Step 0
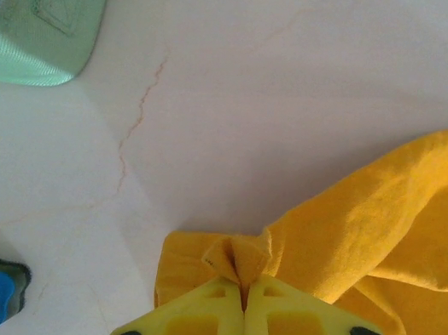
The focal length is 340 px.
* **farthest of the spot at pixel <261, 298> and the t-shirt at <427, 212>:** The t-shirt at <427, 212>
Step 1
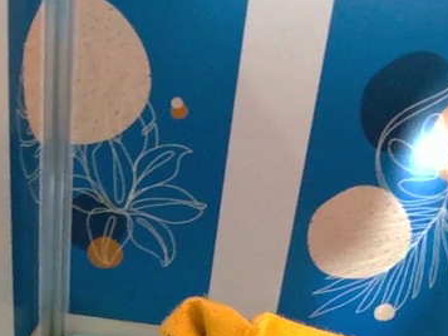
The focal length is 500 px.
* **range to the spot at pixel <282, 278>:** 84.4 cm
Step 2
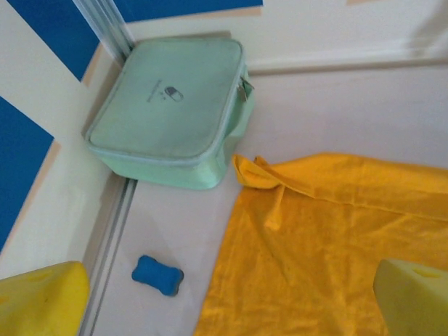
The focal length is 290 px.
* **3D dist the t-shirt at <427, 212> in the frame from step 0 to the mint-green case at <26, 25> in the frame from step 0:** 25.0 cm
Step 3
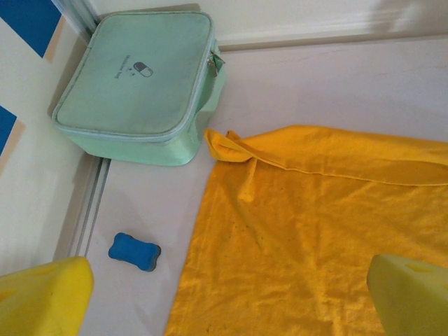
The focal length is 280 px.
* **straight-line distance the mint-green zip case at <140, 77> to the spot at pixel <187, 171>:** 16.5 cm
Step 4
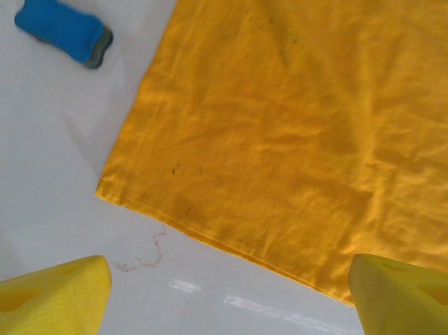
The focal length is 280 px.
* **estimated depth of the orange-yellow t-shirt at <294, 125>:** 21.2 cm
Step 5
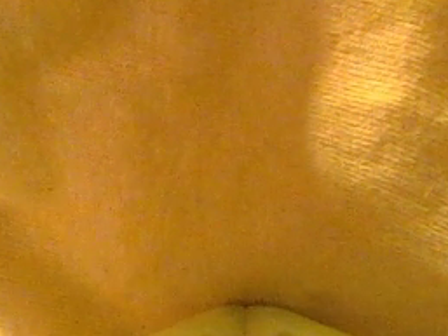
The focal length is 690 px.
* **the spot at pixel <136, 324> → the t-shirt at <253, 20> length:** 4.7 cm
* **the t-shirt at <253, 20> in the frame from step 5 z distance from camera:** 7.4 cm
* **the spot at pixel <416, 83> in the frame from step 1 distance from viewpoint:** 75.4 cm
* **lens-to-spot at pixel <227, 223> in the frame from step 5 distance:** 8.5 cm
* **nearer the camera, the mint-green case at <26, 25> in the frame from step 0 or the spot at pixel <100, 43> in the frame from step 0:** The mint-green case at <26, 25> in the frame from step 0
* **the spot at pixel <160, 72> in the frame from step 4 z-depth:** 22.2 cm
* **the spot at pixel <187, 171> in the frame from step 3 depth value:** 44.3 cm
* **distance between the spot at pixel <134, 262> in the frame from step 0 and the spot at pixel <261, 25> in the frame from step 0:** 18.2 cm
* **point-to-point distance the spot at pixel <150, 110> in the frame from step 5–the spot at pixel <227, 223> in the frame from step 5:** 1.7 cm
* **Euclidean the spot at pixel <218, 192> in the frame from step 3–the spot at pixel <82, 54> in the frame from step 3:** 36.5 cm
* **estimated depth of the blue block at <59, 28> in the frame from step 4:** 20.8 cm
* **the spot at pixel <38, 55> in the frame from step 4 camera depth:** 23.4 cm
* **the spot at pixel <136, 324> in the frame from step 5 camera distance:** 9.8 cm
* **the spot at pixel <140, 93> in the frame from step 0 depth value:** 23.0 cm
